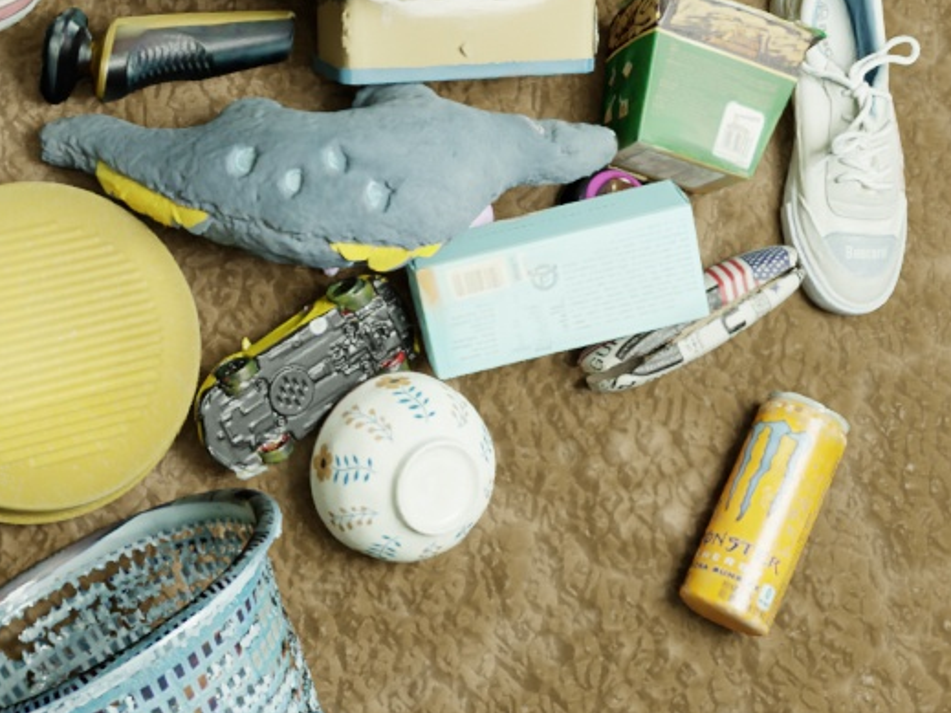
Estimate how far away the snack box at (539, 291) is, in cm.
102.1
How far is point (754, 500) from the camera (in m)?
1.03
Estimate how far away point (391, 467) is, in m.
0.96
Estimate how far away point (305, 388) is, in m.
0.99
